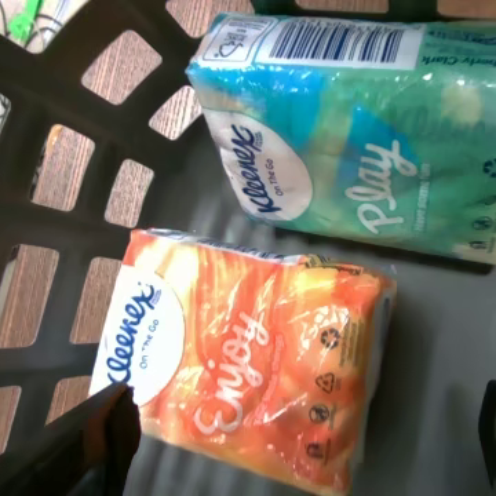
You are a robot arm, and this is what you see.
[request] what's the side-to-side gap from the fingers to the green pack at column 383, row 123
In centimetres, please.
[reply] 1.5 cm right
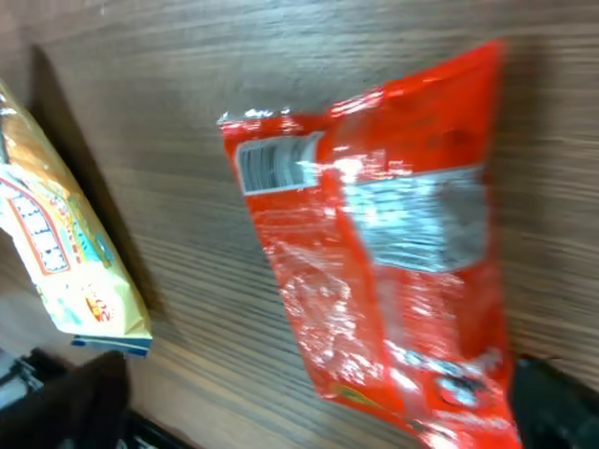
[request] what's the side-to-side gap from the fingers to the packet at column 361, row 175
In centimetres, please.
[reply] 1.3 cm right
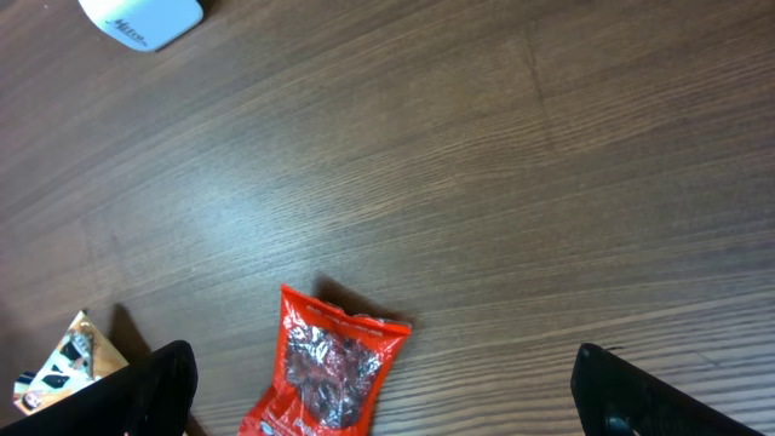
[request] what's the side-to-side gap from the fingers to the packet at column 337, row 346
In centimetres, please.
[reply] 3.8 cm left
